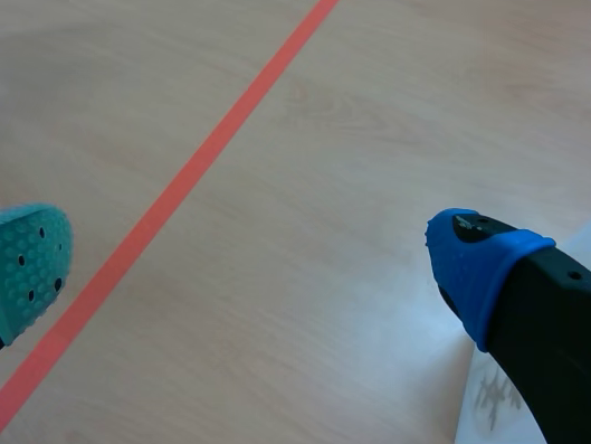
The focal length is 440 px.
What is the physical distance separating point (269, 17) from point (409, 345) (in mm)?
388

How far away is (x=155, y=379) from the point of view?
0.298m

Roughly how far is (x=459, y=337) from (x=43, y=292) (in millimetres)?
282

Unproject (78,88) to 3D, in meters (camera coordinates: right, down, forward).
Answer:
(-0.222, -0.136, 0.439)

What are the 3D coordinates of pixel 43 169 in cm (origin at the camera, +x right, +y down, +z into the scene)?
(-22.7, -4.7, 38.7)

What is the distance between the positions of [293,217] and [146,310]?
13.4 centimetres

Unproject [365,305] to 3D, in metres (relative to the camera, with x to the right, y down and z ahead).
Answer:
(0.052, 0.062, 0.325)

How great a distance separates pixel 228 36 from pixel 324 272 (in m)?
0.298

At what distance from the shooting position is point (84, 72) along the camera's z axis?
1.483 feet

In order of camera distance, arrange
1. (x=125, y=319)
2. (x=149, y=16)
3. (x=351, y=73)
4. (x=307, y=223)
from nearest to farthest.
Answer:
(x=125, y=319)
(x=307, y=223)
(x=351, y=73)
(x=149, y=16)

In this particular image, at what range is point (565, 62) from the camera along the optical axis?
456 mm

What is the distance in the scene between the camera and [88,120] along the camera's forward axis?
1.369 feet

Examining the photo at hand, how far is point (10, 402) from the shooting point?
28.9 cm

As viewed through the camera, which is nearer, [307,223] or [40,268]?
[40,268]

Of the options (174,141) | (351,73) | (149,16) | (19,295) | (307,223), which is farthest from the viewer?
(149,16)

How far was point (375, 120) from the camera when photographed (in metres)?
0.416

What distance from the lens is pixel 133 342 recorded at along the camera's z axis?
31.0 cm

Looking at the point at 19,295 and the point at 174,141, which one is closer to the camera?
the point at 19,295

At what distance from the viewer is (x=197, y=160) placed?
0.392 metres

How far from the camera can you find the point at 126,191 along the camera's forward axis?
0.375m

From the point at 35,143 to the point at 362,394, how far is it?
1.187 feet

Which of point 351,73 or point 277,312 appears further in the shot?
point 351,73

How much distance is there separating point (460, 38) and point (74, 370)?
486 mm
